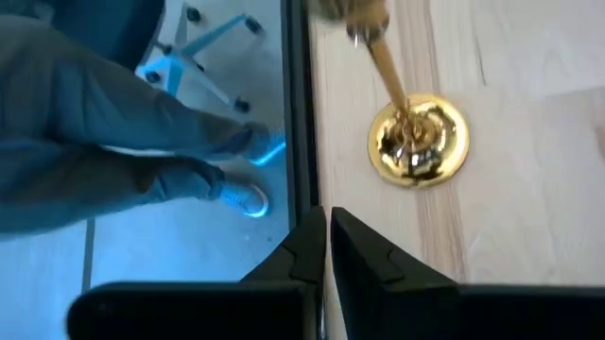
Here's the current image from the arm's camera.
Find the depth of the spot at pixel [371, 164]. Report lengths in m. 0.229 metres
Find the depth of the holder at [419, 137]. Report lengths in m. 0.206 metres
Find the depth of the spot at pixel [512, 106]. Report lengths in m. 0.195 metres
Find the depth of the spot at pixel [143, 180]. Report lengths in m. 0.981 metres
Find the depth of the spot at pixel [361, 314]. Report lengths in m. 0.072 metres
